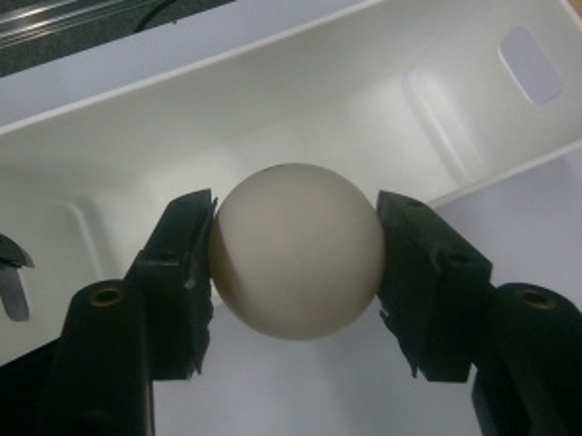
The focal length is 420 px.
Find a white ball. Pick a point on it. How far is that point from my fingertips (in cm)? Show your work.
Where the fingertips would meet: pixel (284, 227), depth ≈ 11.2 cm
White ball: pixel (295, 235), depth ≈ 8.7 cm
Forward = object depth - fingertip depth = 8.7 - 11.2 = -2.5 cm
Right of the fingertips ≈ 0.0 cm
Down from the fingertips ≈ 0.0 cm
Total distance = sqrt(forward^2 + right^2 + down^2) = sqrt((-2.5)^2 + 0.0^2 + 0.0^2) = 2.5 cm
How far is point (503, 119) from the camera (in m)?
0.241
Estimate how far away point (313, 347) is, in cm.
23.8
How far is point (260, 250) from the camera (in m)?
0.087
